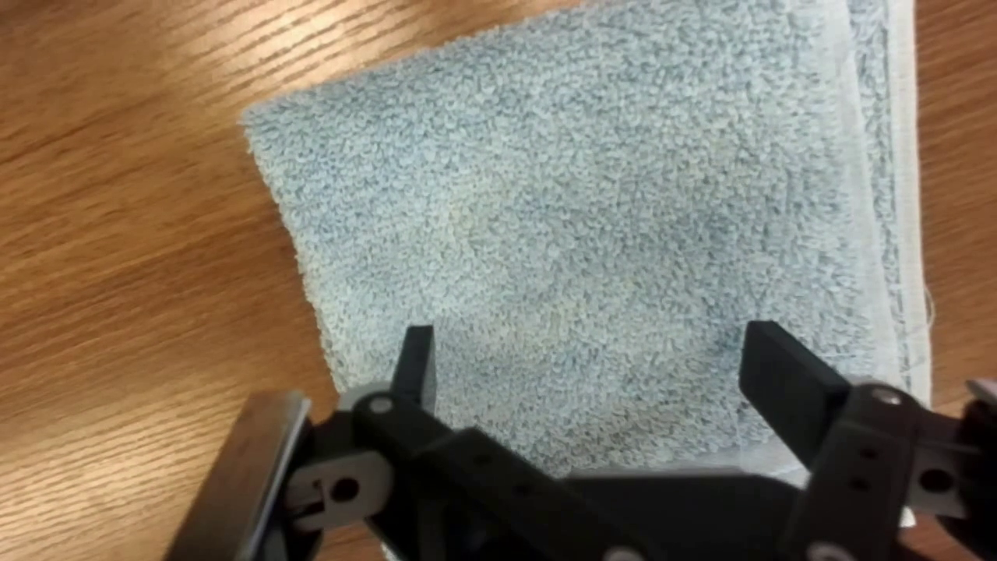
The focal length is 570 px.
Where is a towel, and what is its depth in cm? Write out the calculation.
Location: (572, 189)
Edges: (322, 344), (891, 174)
Span in the image = √((891 - 322)² + (344 - 174)²) = 594 px
Physical span ≈ 18.9 cm
Distance from the camera = focal length · physical span / span in the image = 570 · 18.9 / 594 = 18.1 cm
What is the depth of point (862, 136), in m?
0.17
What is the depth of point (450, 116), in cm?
17.3
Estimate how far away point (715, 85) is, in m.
0.17
